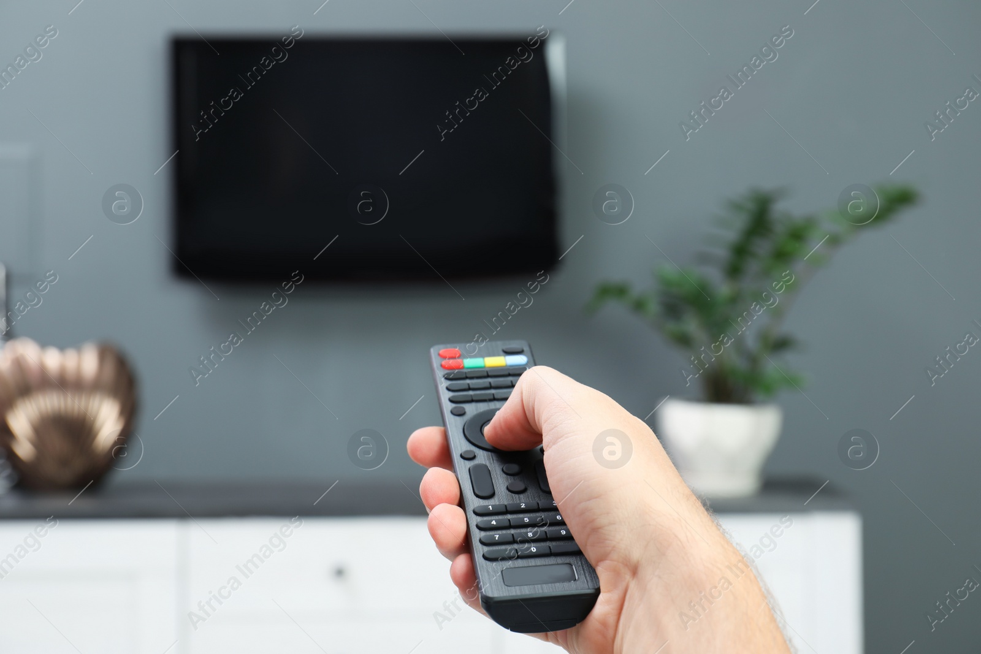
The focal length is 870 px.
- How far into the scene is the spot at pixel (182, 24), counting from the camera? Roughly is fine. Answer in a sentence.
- The spot at pixel (182, 24) lies at roughly 179 cm from the camera.
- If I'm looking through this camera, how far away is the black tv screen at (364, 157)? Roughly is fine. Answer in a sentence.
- Along the camera's viewing axis, the black tv screen at (364, 157) is 175 cm out.
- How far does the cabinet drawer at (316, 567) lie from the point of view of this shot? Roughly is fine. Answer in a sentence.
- Seen from the camera, the cabinet drawer at (316, 567) lies at a depth of 146 cm.
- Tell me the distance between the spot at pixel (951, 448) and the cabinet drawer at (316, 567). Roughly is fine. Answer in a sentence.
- A string stretched from the spot at pixel (951, 448) to the cabinet drawer at (316, 567) would measure 132 cm.
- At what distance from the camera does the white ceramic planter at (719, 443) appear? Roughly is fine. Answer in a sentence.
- From where the picture was taken, the white ceramic planter at (719, 443) is about 154 cm away.
